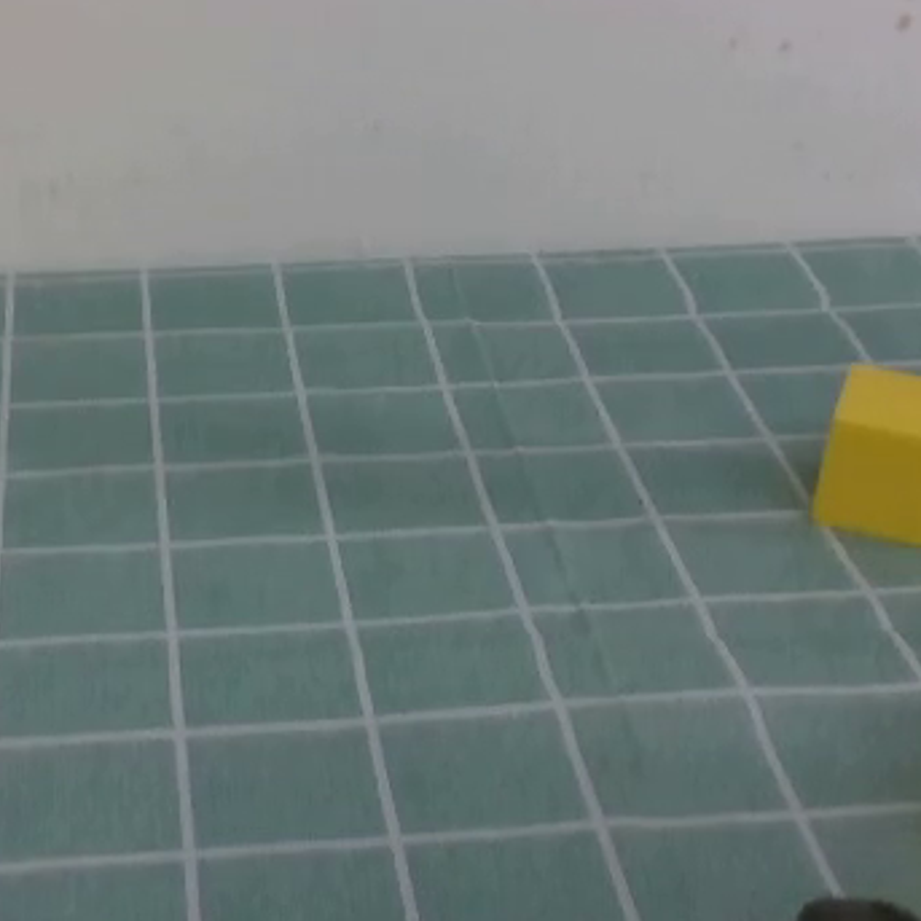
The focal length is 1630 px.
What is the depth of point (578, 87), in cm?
61.6
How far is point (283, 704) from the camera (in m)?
0.431
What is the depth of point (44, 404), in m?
0.556
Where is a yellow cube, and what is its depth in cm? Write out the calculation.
Position in the image: (898, 430)
Edges: (874, 536), (911, 374)
Span in the image = √((911 − 874)² + (536 − 374)²) = 166 px
True span ≈ 5.0 cm
Distance = focal length × true span / span in the image = 1630 × 5.0 / 166 = 49.1 cm
